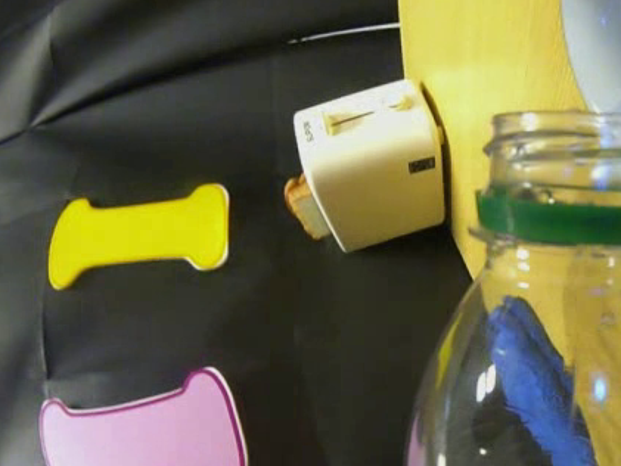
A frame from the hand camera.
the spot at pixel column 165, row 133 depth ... 70.3 cm
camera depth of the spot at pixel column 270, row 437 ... 48.2 cm
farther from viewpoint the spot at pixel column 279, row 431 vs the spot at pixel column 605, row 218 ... the spot at pixel column 279, row 431
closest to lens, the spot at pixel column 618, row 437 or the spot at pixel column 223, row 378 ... the spot at pixel column 618, row 437
